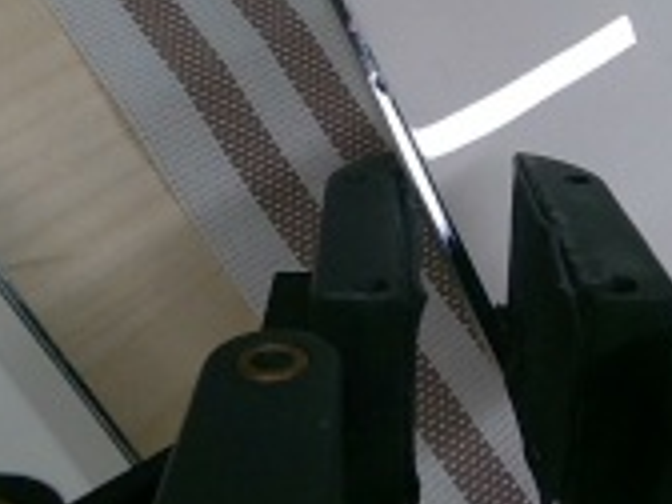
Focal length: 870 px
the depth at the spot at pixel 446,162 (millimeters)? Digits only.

113

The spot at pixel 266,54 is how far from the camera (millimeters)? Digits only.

204

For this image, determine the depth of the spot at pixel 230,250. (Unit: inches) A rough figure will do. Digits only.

7

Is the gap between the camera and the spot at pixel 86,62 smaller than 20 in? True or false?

True

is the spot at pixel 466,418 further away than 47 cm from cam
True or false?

False

